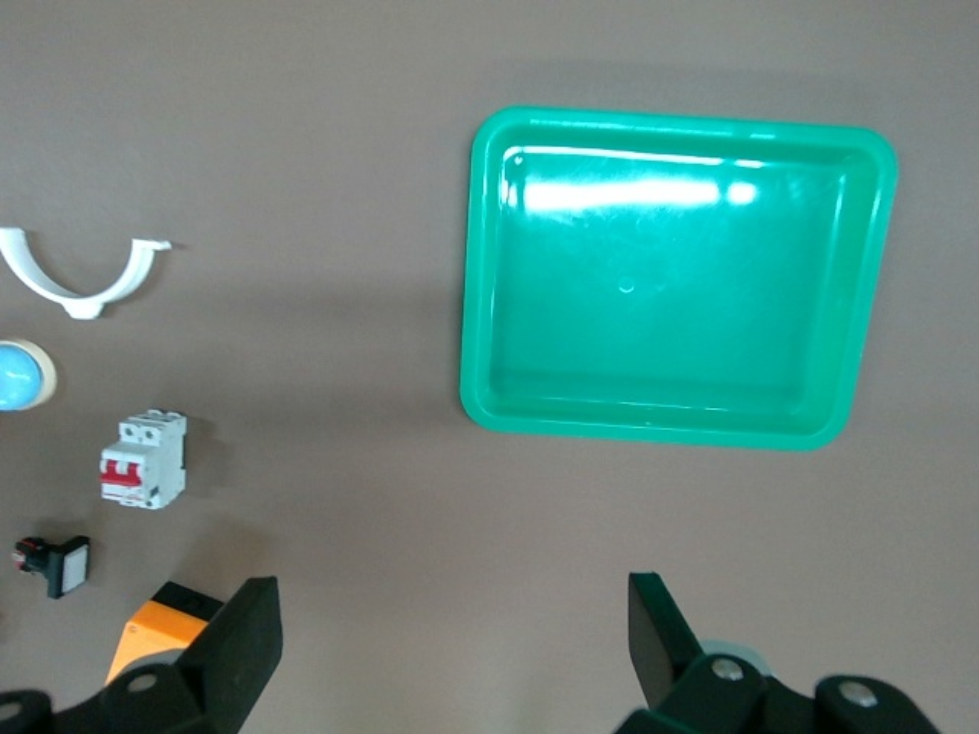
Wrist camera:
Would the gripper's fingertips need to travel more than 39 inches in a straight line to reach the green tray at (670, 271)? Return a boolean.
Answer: False
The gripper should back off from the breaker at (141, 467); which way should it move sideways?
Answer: Right
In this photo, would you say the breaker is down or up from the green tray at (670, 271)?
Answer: Down
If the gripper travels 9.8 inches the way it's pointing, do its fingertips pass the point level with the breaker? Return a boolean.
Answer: False
